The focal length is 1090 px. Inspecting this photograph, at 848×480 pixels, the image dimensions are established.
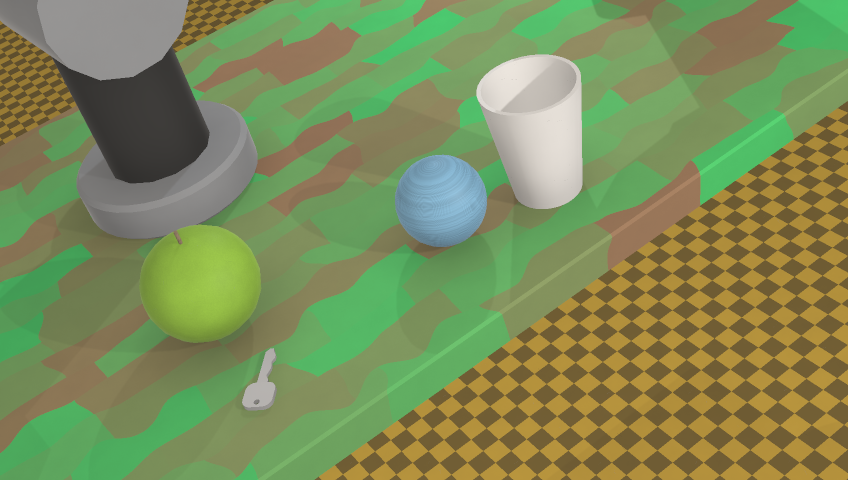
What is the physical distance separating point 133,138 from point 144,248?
0.086m

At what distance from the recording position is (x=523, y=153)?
28.94 inches

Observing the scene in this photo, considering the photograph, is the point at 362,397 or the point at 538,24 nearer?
the point at 362,397

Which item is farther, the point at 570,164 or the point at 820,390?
the point at 820,390

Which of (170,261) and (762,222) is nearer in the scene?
(170,261)

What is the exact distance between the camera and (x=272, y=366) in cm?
71.5

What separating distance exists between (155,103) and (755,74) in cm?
45.5

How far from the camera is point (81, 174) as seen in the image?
880mm

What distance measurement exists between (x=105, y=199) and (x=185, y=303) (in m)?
0.187

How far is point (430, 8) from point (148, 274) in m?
0.436

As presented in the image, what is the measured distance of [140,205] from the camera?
0.830 m

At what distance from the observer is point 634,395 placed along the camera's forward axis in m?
1.775

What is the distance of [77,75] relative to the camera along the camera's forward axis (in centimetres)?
78.8

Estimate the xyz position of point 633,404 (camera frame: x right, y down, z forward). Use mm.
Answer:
(338, 266, 1762)

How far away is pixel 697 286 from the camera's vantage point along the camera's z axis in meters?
1.923

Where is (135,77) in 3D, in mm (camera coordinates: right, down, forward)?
(-210, -118, 794)

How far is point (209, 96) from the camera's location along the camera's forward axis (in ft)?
3.268
